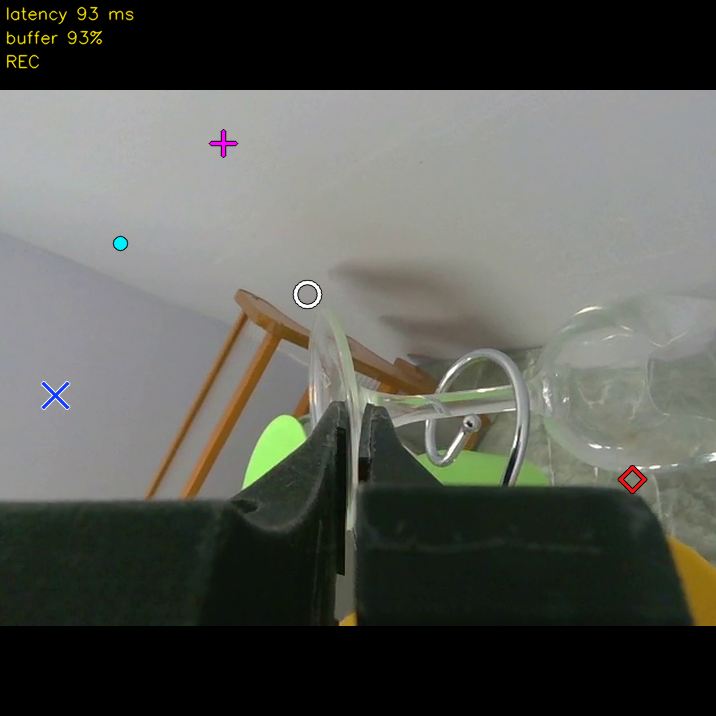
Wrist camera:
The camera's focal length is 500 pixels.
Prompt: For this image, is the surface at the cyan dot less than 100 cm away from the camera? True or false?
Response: True

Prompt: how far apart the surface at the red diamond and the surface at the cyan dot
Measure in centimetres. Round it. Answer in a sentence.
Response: The straight-line distance between the surface at the red diamond and the surface at the cyan dot is 61 cm.

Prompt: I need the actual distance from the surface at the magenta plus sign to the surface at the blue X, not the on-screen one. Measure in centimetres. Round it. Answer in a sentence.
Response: The direct distance between the surface at the magenta plus sign and the surface at the blue X works out to 46 cm.

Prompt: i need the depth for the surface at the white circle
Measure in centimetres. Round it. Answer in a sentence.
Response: The range from the camera to the surface at the white circle is 61 cm.

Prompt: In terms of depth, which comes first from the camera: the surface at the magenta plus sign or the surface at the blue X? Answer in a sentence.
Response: Comparing the surface at the magenta plus sign and the surface at the blue X, the smaller distance from the camera belongs to the surface at the magenta plus sign.

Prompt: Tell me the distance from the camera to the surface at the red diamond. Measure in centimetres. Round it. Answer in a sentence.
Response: The distance from the camera to the surface at the red diamond is 43 cm.

